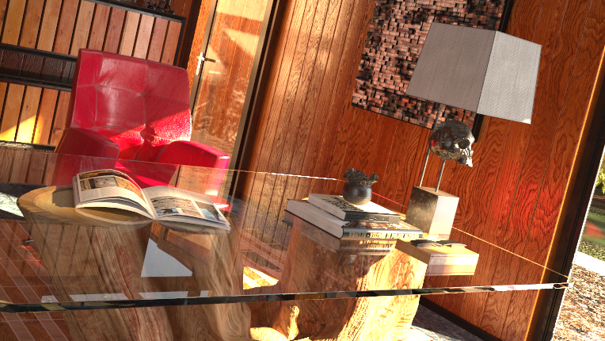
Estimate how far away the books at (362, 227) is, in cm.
232.6
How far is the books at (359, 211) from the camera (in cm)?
233.9
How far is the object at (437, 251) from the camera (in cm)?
217.7
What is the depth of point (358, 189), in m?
2.293
